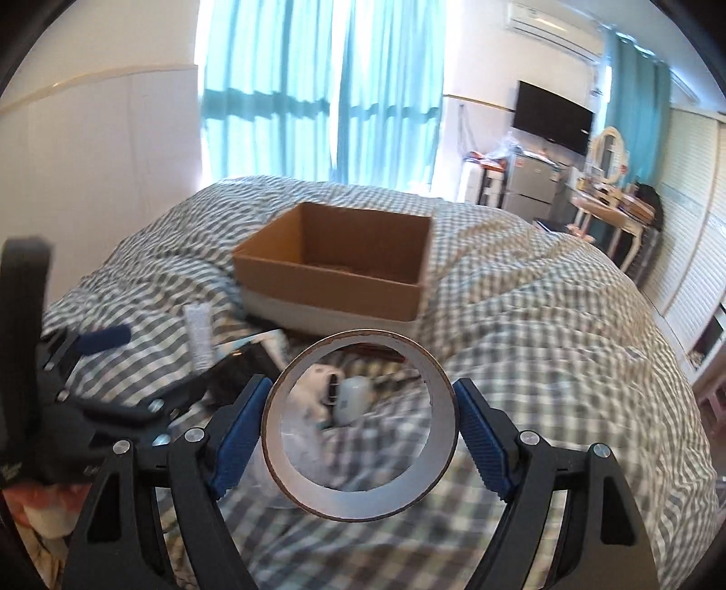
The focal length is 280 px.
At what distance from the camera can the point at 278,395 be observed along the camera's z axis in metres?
0.096

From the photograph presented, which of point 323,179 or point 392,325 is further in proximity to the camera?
point 323,179

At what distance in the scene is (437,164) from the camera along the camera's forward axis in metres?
2.145

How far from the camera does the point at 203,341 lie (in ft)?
0.819

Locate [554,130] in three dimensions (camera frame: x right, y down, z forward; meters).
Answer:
(1.569, -1.428, 1.543)

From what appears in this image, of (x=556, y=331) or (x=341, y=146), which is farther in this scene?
(x=341, y=146)

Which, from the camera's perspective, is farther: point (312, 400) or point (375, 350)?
point (375, 350)

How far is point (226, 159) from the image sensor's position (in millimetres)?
1133

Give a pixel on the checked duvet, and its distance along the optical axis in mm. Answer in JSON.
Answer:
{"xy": [545, 345], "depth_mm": 239}

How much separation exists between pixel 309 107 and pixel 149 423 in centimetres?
211.0

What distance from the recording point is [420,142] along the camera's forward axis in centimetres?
214.2

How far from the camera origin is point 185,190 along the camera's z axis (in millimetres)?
851

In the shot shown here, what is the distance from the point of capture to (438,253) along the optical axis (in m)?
0.505

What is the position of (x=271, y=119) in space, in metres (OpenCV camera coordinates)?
(-0.523, -1.065, 1.292)

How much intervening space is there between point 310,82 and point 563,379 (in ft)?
7.020

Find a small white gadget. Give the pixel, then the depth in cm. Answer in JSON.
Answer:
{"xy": [352, 400], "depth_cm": 25.0}

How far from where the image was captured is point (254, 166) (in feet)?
4.267

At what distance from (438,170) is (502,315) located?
88.91 inches

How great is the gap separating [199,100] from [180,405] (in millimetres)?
1158
